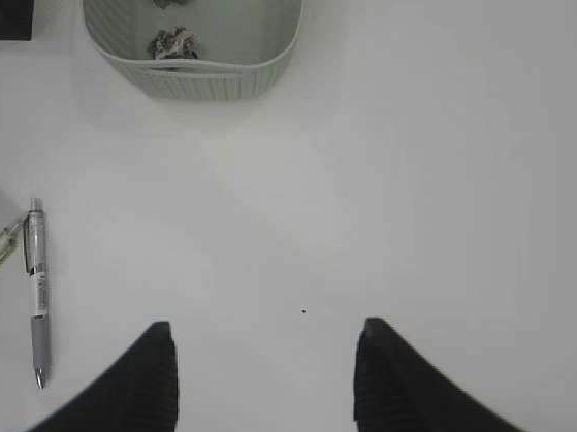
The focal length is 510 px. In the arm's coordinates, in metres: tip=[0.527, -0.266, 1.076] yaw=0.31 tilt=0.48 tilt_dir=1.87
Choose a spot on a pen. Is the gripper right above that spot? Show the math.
Pen: pixel (34, 224)
Going straight down, the gripper lands at: (256, 279)
Gap right in the picture ~ -0.178 m
Gap up in the picture ~ 0.045 m
Picture right, in the arm's axes = (cos(yaw), sin(yaw)) = (cos(0.31), sin(0.31)) = (0.952, 0.305)
Picture up, in the arm's axes = (-sin(yaw), cos(yaw)) = (-0.305, 0.952)
Move = gap right * picture right + gap up * picture up = -0.178 * (0.952, 0.305) + 0.045 * (-0.305, 0.952) = (-0.183, -0.011) m
Goal = tip + move = (0.527, -0.266) + (-0.183, -0.011) = (0.344, -0.277) m
Length of the move = sqrt((-0.183)**2 + (-0.011)**2) = 0.183 m
Lined up (within 0.02 m)? 0.183 >= 0.02, so no
